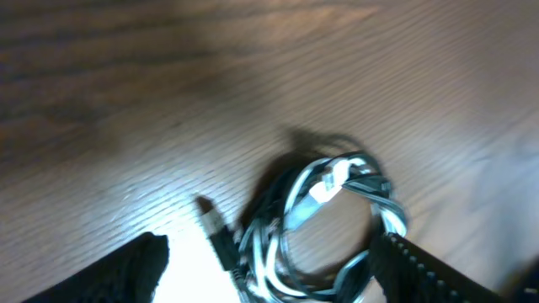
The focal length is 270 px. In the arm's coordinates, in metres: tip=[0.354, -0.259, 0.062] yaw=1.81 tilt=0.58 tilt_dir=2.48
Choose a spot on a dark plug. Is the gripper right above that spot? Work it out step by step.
Dark plug: at (214, 229)
Where the gripper would land: (214, 198)
Gap right in the picture ≈ 0.000 m
Gap up in the picture ≈ -0.018 m
Picture right, in the arm's axes = (cos(yaw), sin(yaw)) = (cos(1.81), sin(1.81)) = (-0.237, 0.972)
Picture up, in the arm's axes = (-sin(yaw), cos(yaw)) = (-0.972, -0.237)
Move = gap right · picture right + gap up · picture up = 0.000 · (-0.237, 0.972) + (-0.018) · (-0.972, -0.237) = (0.017, 0.004) m
Goal = tip + move = (0.354, -0.259) + (0.017, 0.004) = (0.371, -0.255) m
Distance to move = √(0.017² + 0.004²) = 0.017 m
Lined up (within 0.02 m)? 0.017 < 0.02, so yes
